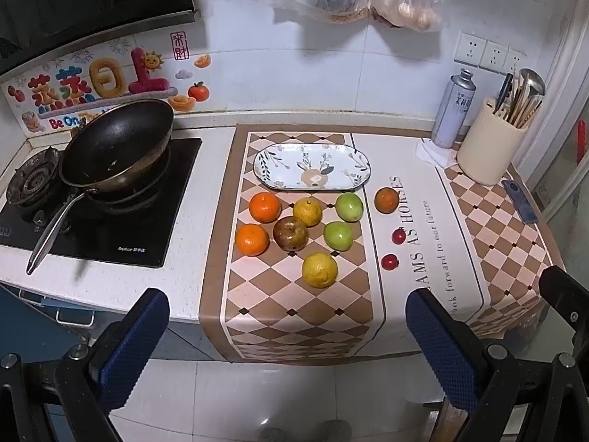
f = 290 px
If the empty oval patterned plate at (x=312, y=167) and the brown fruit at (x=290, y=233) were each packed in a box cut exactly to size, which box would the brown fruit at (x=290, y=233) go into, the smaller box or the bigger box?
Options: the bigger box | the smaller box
the smaller box

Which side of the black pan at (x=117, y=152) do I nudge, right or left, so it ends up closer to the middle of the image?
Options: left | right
left

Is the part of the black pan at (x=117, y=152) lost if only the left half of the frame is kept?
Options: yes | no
no

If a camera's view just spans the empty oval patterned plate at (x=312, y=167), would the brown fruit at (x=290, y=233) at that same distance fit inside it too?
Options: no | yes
yes

